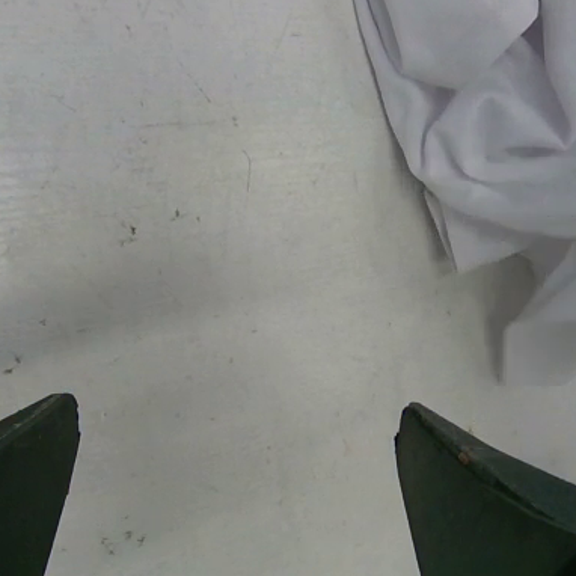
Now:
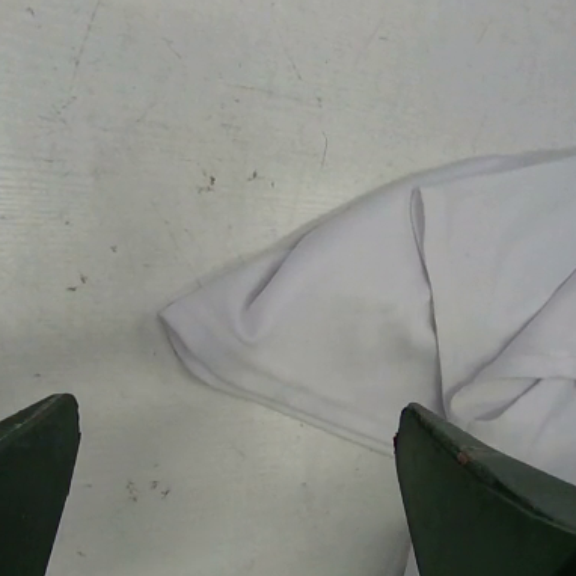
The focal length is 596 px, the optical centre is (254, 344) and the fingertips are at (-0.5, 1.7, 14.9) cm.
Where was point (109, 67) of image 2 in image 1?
[1, 139]
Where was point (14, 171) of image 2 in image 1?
out of view
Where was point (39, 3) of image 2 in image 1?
out of view
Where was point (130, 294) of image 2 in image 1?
[69, 364]
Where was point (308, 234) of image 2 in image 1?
[245, 261]
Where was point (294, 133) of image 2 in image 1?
[213, 160]
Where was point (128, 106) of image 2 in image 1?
[30, 175]
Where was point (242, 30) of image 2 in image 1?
[137, 66]
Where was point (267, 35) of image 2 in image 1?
[166, 63]
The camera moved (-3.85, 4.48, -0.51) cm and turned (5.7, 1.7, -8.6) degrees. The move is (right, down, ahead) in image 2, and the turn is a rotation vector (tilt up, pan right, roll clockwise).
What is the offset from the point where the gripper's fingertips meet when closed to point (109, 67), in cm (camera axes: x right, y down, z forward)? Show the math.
In image 1: (1, 139)
Lens distortion: small
Corrected for the turn = (1, 139) rotated by (-5.7, -1.7, 8.6) degrees = (17, 165)
Parallax in y = 165 - 67 = 98 px
Pixels from centre = 165 - 344 = -179 px
Depth = (focal length · move down - pixels from centre · move ahead) / parallax = (596 · 4.48 - (-179) · (-0.51)) / 98 = (2670.08 - 91.29) / 98 = 2578.79 / 98 = 26.3 cm
Right of the camera ≈ -6.5 cm
Down from the camera ≈ -12.4 cm
From the fingertips = (right, down, depth) - fingertips = (-6.5, -12.4, 26.3) - (-0.5, 1.7, 14.9) = (-6.0, -14.1, 11.4) cm
Would the fingertips close on that exact spot? no
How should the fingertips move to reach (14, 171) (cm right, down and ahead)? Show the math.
In image 1: out of view, so can't triangulate
Estimated depth ≈ 24.5 cm
Right of the camera ≈ -10.0 cm
Down from the camera ≈ -7.2 cm
From the fingertips = (right, down, depth) - fingertips = (-10.0, -7.2, 24.5) - (-0.5, 1.7, 14.9) = (-9.5, -8.9, 9.6) cm
Would the fingertips close on that exact spot? no
